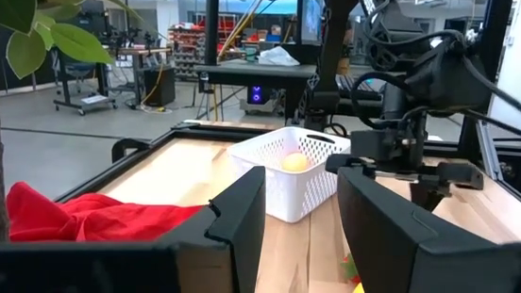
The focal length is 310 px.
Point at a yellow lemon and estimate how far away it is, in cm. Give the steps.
Pixel: (295, 162)
Edges: (281, 162), (308, 162)
Apparent size = 308 - 281 = 27 px
Real size ≈ 5.0 cm
Distance from the camera = focal length · real size / apparent size = 310 · 5.0 / 27 = 57.4 cm
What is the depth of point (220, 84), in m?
1.148
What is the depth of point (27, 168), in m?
2.299
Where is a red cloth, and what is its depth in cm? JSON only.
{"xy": [94, 218], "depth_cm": 35.6}
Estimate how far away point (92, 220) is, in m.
0.350
